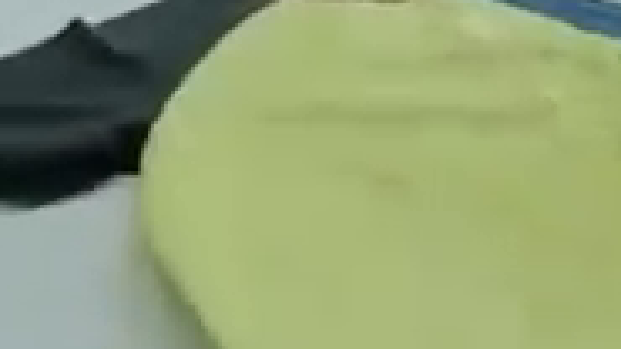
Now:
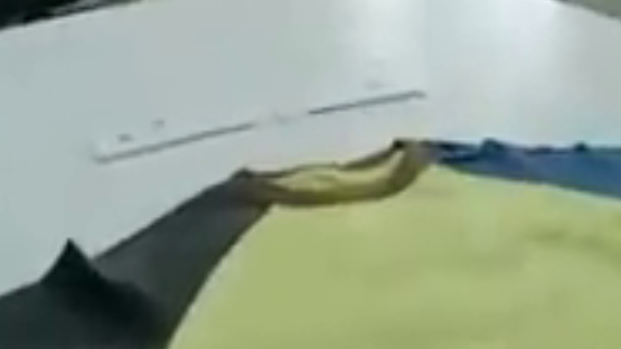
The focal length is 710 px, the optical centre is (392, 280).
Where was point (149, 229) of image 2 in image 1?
[158, 5]
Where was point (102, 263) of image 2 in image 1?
[107, 32]
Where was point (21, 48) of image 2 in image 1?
out of view
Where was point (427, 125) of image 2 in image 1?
out of view
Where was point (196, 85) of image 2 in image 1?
out of view
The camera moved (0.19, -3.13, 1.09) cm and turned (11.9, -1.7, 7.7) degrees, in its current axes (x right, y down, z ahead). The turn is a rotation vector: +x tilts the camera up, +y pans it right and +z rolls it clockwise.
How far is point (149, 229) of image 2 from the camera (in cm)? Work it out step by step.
In image 1: (158, 5)
Lens distortion: too large to triangulate
Depth by eye ≈ 40.7 cm
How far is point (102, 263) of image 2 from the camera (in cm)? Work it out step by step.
In image 1: (107, 32)
Lens distortion: too large to triangulate
Depth by eye ≈ 37.7 cm
